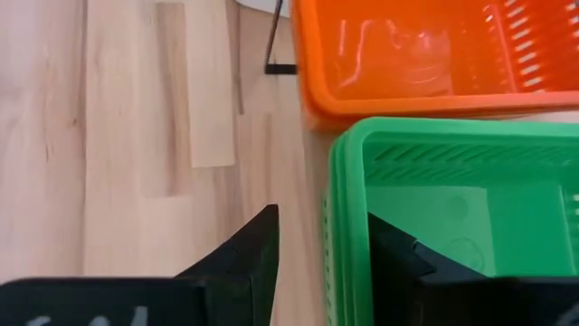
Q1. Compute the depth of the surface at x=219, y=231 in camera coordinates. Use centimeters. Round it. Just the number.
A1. 27

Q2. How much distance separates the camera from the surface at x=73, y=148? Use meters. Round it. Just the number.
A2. 0.26

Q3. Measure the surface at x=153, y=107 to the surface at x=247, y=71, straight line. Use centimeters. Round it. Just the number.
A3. 10

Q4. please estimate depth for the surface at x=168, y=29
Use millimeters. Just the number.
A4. 298

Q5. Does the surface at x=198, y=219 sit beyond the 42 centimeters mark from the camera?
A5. no

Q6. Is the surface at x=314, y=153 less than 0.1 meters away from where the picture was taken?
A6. no

